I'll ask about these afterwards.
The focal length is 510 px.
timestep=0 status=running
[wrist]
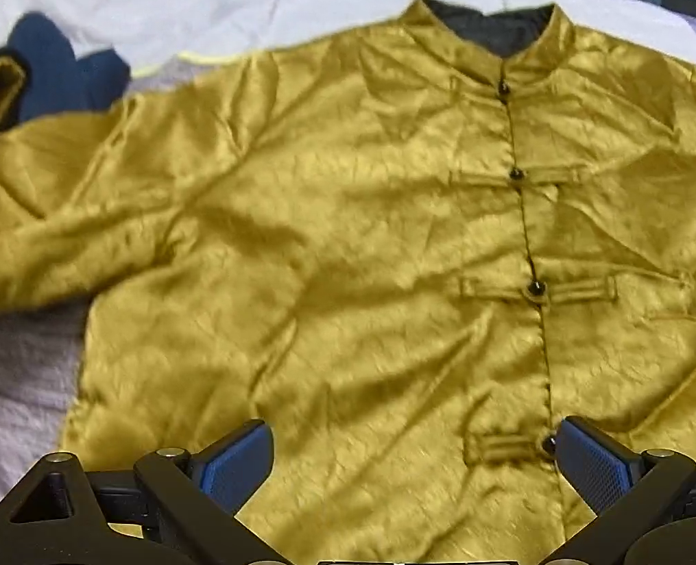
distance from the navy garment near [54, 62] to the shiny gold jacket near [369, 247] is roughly 32.3 cm
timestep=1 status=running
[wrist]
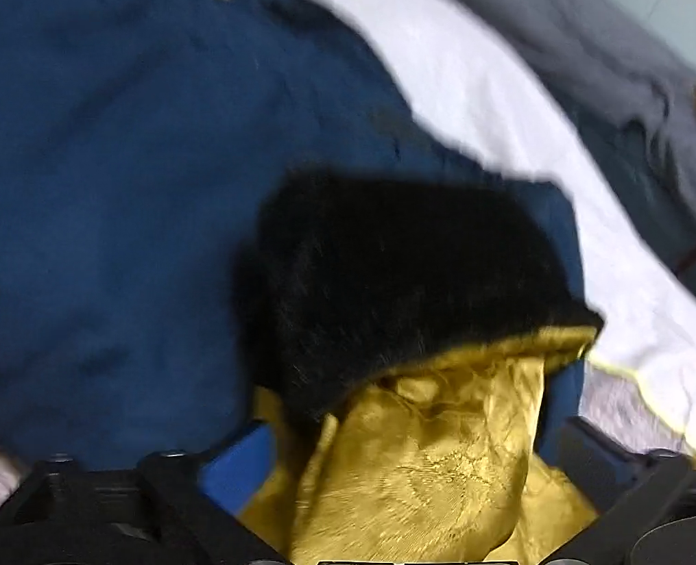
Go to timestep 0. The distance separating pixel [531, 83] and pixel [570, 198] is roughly 12.4 cm.
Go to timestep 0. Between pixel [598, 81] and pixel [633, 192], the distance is 12.3 cm.
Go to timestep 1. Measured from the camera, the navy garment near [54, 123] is 19.9 cm away.
